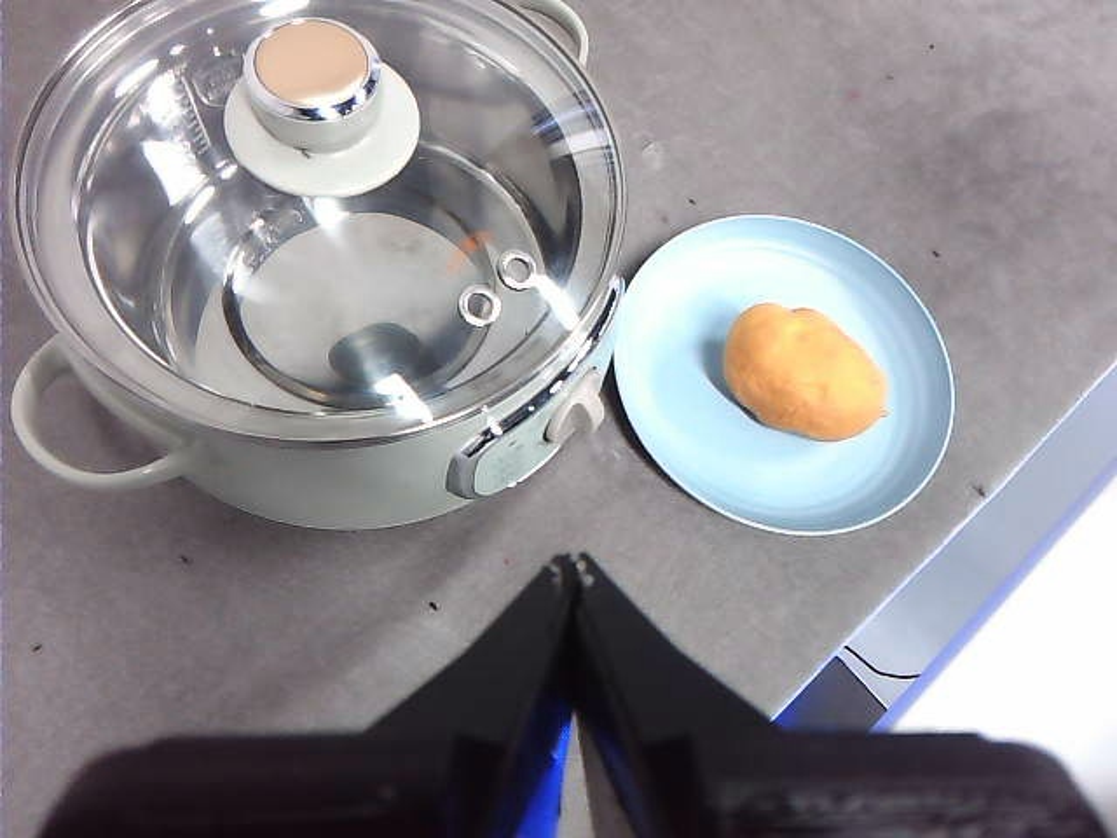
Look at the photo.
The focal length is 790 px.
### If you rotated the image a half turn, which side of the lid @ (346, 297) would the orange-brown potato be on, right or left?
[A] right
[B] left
B

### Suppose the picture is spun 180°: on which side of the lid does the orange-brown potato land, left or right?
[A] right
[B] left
B

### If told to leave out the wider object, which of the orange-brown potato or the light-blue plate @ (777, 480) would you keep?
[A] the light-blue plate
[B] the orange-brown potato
B

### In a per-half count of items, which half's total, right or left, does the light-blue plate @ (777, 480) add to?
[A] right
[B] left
A

